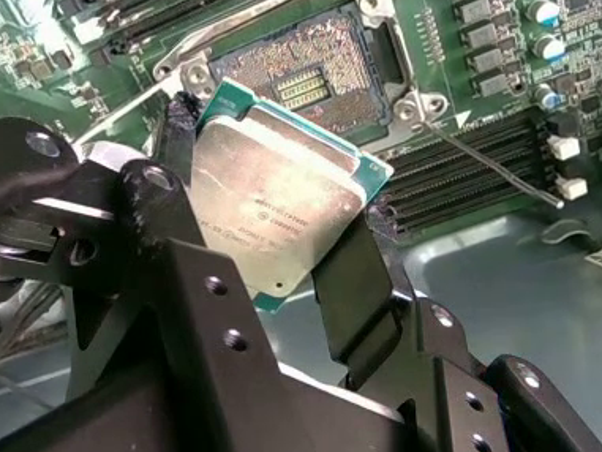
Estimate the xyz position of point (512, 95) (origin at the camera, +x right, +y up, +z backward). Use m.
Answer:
(0.084, 0.052, -0.260)

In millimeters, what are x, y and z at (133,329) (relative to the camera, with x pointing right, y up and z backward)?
(-25, -16, -92)

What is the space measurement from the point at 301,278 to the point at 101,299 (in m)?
0.060

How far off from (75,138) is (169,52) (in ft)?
0.184

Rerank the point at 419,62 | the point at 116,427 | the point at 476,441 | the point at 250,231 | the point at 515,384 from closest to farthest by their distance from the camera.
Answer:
the point at 116,427, the point at 476,441, the point at 515,384, the point at 250,231, the point at 419,62

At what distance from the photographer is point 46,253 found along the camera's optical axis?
10.6 cm

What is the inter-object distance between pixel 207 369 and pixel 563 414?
0.069 meters

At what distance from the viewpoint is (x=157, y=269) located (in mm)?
90

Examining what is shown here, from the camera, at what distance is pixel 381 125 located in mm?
258

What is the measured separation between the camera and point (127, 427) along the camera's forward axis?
2.66 inches

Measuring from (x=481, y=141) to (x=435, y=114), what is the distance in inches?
0.94

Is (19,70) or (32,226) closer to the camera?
(32,226)

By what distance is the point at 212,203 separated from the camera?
14.5 centimetres

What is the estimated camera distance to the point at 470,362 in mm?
120

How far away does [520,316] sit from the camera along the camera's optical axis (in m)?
0.249

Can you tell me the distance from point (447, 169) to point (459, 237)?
0.123ft

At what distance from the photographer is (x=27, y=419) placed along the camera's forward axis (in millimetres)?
294

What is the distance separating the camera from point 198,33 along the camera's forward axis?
9.17 inches

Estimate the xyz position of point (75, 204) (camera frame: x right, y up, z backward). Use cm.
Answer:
(-3.9, 0.4, -10.4)

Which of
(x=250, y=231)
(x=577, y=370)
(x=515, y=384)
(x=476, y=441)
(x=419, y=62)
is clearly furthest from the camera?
(x=419, y=62)

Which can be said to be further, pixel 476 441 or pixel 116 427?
pixel 476 441

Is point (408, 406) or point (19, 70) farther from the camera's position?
point (19, 70)

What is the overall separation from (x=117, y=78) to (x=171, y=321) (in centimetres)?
18.4
